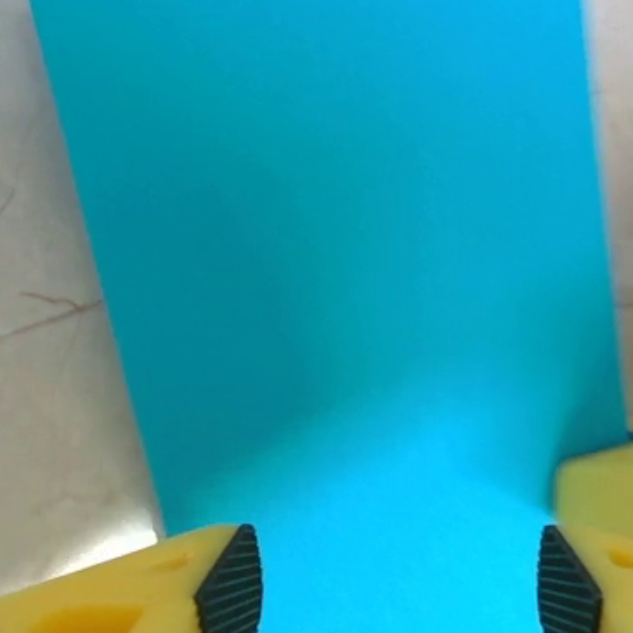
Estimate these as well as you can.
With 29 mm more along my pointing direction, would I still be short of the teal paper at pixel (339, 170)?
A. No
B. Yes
B
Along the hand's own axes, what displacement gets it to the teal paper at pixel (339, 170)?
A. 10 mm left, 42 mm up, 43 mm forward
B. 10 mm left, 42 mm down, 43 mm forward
A
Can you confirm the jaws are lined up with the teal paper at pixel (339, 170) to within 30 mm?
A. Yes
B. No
B
